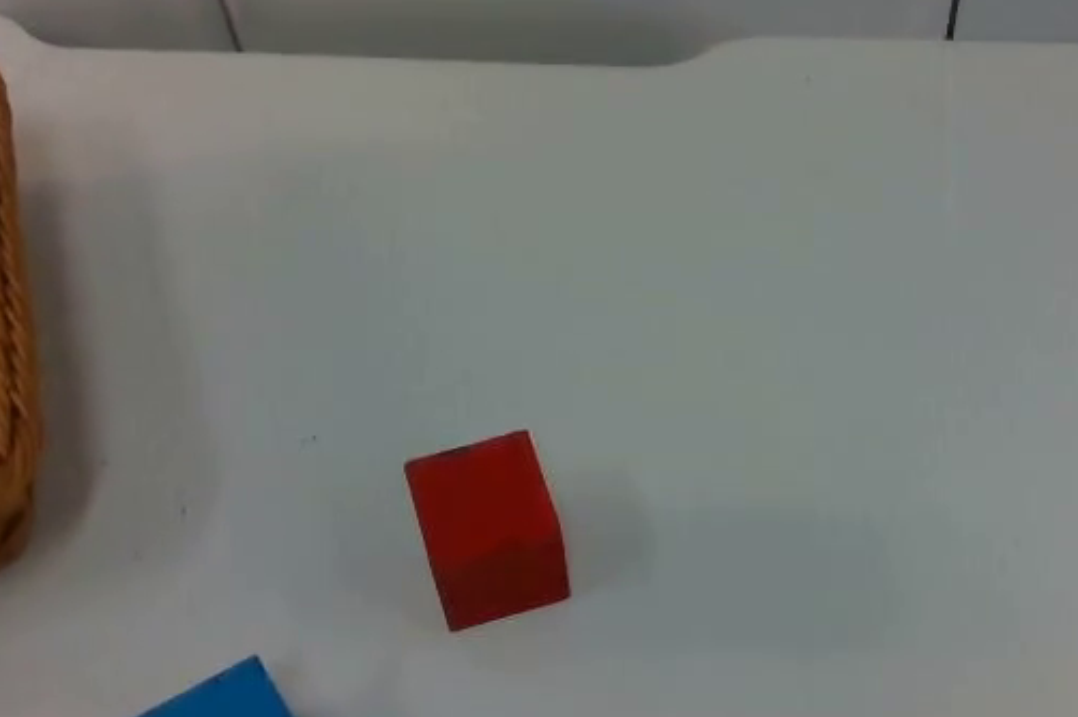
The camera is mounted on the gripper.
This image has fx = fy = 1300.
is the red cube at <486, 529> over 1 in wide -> yes
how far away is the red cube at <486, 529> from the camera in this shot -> about 0.469 m
